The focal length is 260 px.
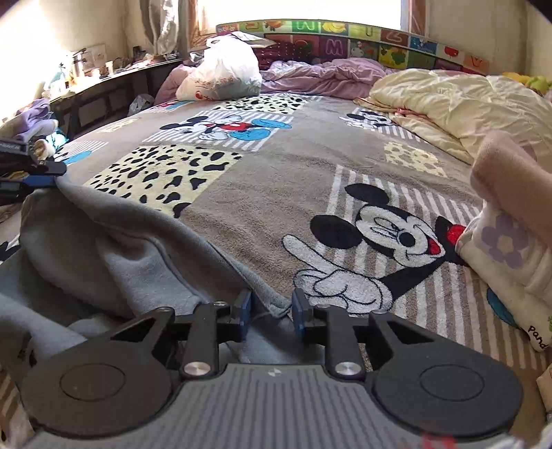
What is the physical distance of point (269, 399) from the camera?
0.05 m

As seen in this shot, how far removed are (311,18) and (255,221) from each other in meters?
1.46

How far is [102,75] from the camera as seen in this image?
1279 mm

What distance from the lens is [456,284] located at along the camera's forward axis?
0.761 ft

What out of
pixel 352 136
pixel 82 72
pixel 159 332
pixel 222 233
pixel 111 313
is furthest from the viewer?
pixel 82 72

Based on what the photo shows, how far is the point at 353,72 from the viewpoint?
3.119 feet

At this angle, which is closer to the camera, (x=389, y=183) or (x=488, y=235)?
(x=488, y=235)

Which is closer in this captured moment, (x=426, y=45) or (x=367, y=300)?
(x=367, y=300)

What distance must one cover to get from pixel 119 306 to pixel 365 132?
64.7cm

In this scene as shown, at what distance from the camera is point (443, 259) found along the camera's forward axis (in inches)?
10.18

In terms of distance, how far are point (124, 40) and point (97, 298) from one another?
2.43 meters

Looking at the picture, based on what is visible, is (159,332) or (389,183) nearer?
(159,332)

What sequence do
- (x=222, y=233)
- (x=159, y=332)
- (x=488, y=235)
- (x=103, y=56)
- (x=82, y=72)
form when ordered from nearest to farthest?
(x=159, y=332) < (x=488, y=235) < (x=222, y=233) < (x=82, y=72) < (x=103, y=56)

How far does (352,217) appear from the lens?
0.32 m

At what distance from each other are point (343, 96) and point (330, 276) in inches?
38.06

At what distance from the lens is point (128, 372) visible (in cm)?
4.9

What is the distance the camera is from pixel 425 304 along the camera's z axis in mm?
218

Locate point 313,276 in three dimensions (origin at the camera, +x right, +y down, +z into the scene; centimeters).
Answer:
(4.1, 4.3, 25.2)

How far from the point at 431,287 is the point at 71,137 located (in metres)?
1.79

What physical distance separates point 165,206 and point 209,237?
10.3cm

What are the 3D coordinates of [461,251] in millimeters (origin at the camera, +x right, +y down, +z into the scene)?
(231, 22, 253)

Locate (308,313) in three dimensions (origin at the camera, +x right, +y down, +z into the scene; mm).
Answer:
(14, 32, 99)

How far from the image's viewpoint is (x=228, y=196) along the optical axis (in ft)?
1.18
